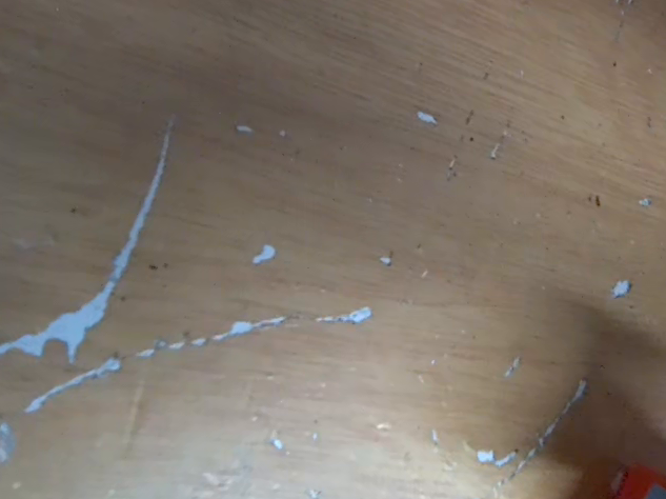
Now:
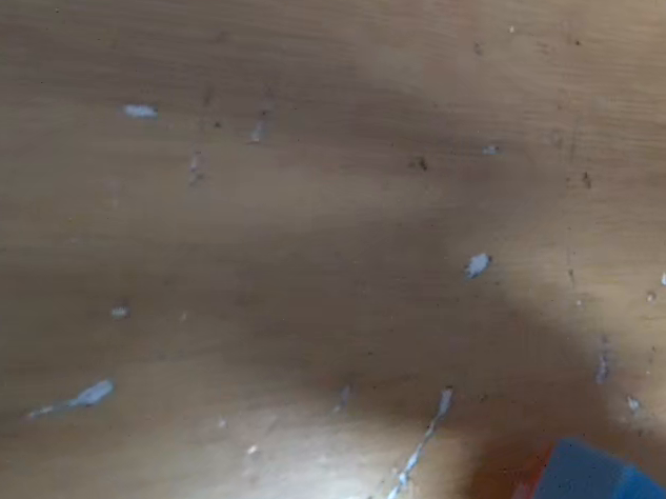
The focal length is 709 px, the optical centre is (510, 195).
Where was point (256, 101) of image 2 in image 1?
[498, 127]
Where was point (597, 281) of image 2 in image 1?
out of view
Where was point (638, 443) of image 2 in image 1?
out of view
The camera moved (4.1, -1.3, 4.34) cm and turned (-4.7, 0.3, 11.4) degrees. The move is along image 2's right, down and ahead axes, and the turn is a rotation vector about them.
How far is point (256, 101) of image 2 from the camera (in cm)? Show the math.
In image 1: (498, 127)
Lens distortion: small
Corrected for the turn = (498, 127) rotated by (4.7, -0.3, -11.4) degrees = (475, 72)
Shift in x = 475 - 256 = 219 px
Pixels from centre = 475 - 510 = -35 px
Depth = (focal length · move right - pixels from centre · move ahead) / shift = (709 · 4.1 - (-35) · 4.34) / 219 = (2906.9 - (-151.9)) / 219 = 3058.8 / 219 = 14.0 cm
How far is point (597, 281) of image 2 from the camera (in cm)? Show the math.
In image 1: out of view, so can't triangulate
Estimated depth ≈ 18.0 cm
